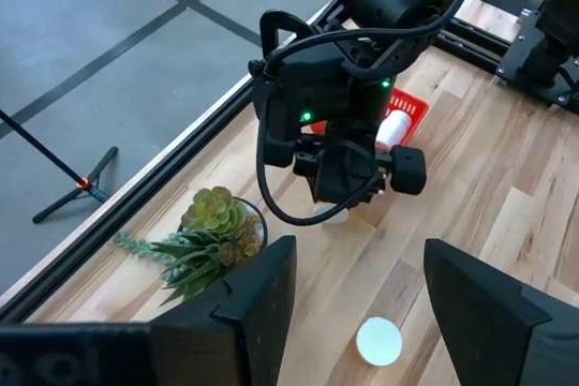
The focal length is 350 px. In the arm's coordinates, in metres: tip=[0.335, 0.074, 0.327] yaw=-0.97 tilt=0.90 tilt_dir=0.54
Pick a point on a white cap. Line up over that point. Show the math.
White cap: at (377, 339)
Going straight down, the gripper lands at: (321, 364)
Gap right in the image ≈ 0.053 m
Gap up in the image ≈ 0.017 m
Image right, in the arm's axes = (cos(yaw), sin(yaw)) = (cos(-0.97), sin(-0.97)) = (0.565, -0.825)
Image up, in the arm's axes = (-sin(yaw), cos(yaw)) = (0.825, 0.565)
Move = gap right * image right + gap up * image up = 0.053 * (0.565, -0.825) + 0.017 * (0.825, 0.565) = (0.044, -0.034) m
New position = tip + move = (0.335, 0.074) + (0.044, -0.034) = (0.379, 0.040) m
Distance to move = sqrt(0.044^2 + (-0.034)^2) = 0.056 m
Lined up already (within 0.02 m)? 0.056 >= 0.02, so no
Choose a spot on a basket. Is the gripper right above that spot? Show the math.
Basket: at (403, 102)
Going straight down, the gripper lands at: (321, 364)
Gap right in the image ≈ 0.112 m
Gap up in the image ≈ 0.344 m
Image right, in the arm's axes = (cos(yaw), sin(yaw)) = (cos(-0.97), sin(-0.97)) = (0.565, -0.825)
Image up, in the arm's axes = (-sin(yaw), cos(yaw)) = (0.825, 0.565)
Move = gap right * image right + gap up * image up = 0.112 * (0.565, -0.825) + 0.344 * (0.825, 0.565) = (0.347, 0.102) m
New position = tip + move = (0.335, 0.074) + (0.347, 0.102) = (0.682, 0.176) m
Distance to move = sqrt(0.347^2 + 0.102^2) = 0.362 m
Lined up (within 0.02 m)? 0.362 >= 0.02, so no
